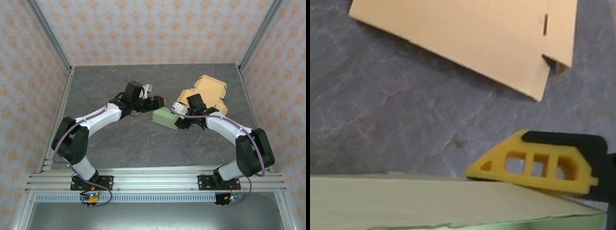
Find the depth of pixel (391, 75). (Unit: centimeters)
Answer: About 28.9 centimeters from the camera.
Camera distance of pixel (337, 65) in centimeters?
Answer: I'd say 25.7 centimeters.
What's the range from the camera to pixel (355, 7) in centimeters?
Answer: 26.5 centimeters.
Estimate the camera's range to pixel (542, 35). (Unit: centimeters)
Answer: 39.2 centimeters.
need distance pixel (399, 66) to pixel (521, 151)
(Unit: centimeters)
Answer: Estimated: 12.1 centimeters.
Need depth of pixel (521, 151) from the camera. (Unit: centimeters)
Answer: About 21.0 centimeters.
